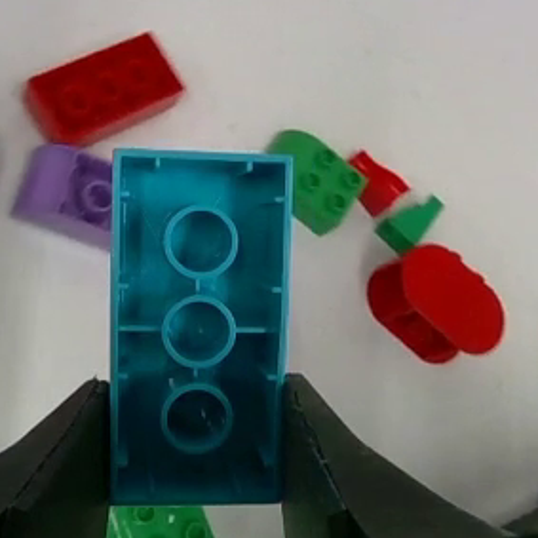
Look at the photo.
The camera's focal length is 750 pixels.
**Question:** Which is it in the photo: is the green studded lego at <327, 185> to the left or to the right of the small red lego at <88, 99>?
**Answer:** right

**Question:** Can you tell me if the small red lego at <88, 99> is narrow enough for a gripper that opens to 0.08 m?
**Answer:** yes

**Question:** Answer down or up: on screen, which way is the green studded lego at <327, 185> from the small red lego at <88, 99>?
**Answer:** down

